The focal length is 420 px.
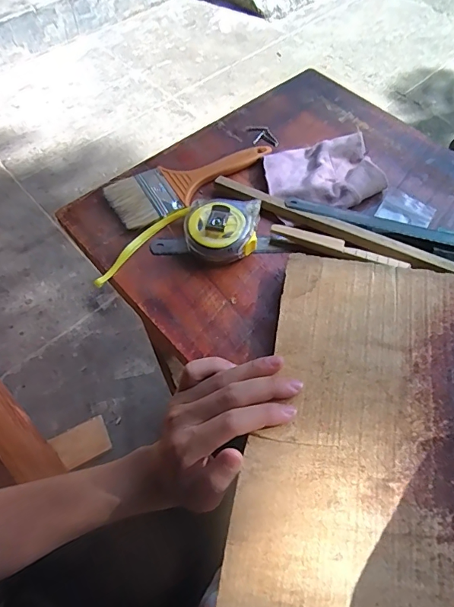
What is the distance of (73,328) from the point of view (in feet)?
4.50

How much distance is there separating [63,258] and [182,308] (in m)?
1.25

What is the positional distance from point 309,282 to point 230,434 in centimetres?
15.3

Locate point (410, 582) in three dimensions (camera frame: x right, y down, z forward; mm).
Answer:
(116, 176, 268)

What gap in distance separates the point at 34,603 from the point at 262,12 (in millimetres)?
2535

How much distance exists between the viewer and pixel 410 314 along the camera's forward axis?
36.5 centimetres

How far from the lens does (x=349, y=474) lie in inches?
11.89

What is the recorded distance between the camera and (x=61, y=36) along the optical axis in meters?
2.09

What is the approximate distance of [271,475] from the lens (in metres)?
0.30

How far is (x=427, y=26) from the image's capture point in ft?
7.01

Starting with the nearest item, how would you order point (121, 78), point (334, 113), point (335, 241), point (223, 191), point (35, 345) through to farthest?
point (335, 241) < point (223, 191) < point (334, 113) < point (35, 345) < point (121, 78)

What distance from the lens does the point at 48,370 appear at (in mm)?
1297

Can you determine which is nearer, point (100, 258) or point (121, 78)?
point (100, 258)

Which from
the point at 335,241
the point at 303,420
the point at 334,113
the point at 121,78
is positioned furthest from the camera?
the point at 121,78

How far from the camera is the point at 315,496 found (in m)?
0.29

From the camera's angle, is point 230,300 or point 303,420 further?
point 230,300

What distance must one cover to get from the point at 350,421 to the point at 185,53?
219.0cm

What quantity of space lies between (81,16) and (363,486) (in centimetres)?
248.4

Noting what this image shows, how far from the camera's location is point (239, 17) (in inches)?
85.24

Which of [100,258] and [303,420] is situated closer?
[303,420]

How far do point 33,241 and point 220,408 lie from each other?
57.49 inches

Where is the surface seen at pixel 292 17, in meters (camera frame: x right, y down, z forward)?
(0.335, -1.464, 2.179)

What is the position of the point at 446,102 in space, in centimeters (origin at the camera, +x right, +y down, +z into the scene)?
(97.5, -89.0, 188.5)
